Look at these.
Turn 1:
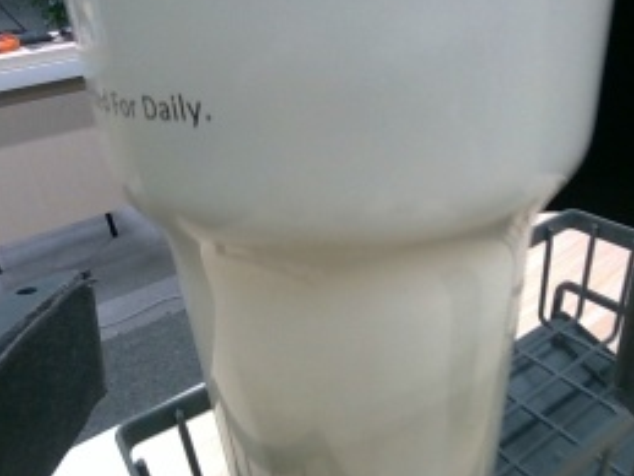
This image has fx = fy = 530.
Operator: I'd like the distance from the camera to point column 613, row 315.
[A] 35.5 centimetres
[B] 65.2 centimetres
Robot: [A] 35.5 centimetres
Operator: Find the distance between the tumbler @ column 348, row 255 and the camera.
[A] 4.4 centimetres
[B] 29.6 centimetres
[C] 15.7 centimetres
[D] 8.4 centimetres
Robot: [D] 8.4 centimetres
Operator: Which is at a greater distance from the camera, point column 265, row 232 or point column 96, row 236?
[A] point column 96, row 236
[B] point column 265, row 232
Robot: [A] point column 96, row 236
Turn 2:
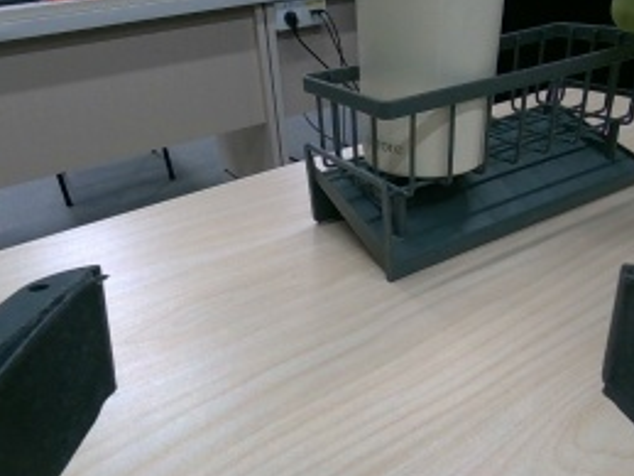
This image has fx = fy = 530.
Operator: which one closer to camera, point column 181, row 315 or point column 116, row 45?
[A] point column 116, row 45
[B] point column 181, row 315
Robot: [B] point column 181, row 315
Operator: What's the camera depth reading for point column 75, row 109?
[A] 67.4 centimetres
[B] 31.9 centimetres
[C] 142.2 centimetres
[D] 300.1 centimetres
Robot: [C] 142.2 centimetres
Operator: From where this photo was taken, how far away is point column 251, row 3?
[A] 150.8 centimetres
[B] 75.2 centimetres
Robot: [A] 150.8 centimetres
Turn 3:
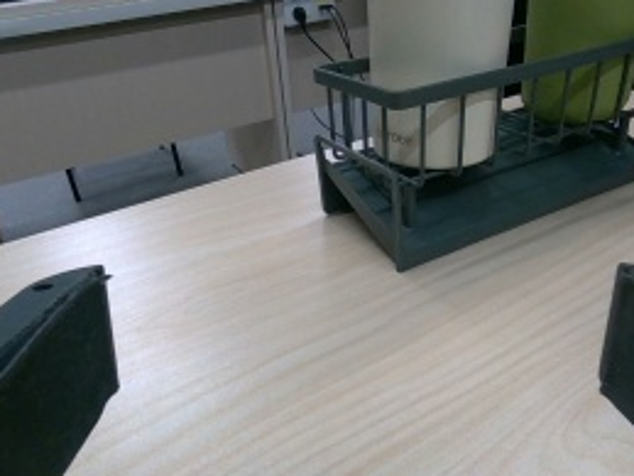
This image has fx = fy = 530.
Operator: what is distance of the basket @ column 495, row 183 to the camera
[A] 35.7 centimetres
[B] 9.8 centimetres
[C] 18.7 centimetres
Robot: [A] 35.7 centimetres
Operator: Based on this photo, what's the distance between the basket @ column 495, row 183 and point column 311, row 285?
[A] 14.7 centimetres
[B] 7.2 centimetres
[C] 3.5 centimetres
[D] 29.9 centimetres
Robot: [A] 14.7 centimetres
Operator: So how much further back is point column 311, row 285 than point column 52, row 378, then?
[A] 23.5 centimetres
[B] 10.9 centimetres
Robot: [A] 23.5 centimetres
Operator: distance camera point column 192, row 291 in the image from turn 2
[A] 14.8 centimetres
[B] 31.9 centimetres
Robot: [B] 31.9 centimetres
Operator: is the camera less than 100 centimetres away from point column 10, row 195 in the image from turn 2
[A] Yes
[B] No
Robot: [B] No
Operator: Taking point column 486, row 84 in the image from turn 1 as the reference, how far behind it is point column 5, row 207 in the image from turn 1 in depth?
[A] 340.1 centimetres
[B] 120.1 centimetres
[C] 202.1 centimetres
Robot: [B] 120.1 centimetres
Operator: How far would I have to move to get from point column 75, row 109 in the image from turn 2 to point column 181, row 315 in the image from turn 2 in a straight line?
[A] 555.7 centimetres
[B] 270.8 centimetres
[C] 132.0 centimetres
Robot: [C] 132.0 centimetres
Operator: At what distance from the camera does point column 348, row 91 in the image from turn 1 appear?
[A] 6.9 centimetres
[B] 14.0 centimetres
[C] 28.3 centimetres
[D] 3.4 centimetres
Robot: [A] 6.9 centimetres
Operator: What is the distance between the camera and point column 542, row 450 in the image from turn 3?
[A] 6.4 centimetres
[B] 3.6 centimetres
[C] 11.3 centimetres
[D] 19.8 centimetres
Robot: [D] 19.8 centimetres
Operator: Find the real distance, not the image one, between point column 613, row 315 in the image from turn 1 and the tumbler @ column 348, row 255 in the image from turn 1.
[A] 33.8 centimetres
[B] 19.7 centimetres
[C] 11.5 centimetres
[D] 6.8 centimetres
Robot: [A] 33.8 centimetres
